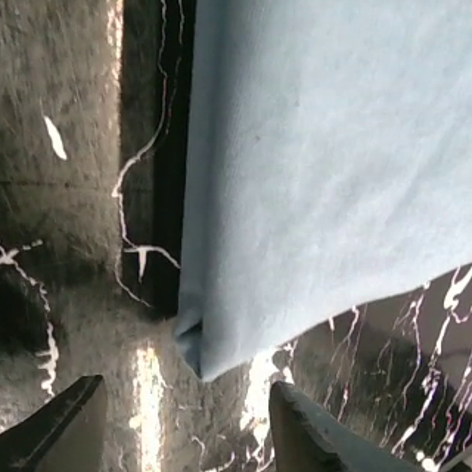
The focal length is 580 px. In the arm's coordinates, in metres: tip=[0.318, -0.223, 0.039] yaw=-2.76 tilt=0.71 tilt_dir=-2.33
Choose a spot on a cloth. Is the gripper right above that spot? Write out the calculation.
Cloth: at (401, 121)
Where the gripper would land: (129, 346)
Offset right in the picture ≈ 0.079 m
Offset up in the picture ≈ 0.057 m
Picture right, in the arm's axes = (cos(yaw), sin(yaw)) = (cos(-2.76), sin(-2.76)) = (-0.928, -0.372)
Picture up, in the arm's axes = (-sin(yaw), cos(yaw)) = (0.372, -0.928)
Move = offset right · picture right + offset up · picture up = 0.079 · (-0.928, -0.372) + 0.057 · (0.372, -0.928) = (-0.052, -0.082) m
New position = tip + move = (0.318, -0.223) + (-0.052, -0.082) = (0.266, -0.305) m
Distance to move = √((-0.052)² + (-0.082)²) = 0.097 m
Lined up (within 0.02 m)? 0.097 ≥ 0.02, so no
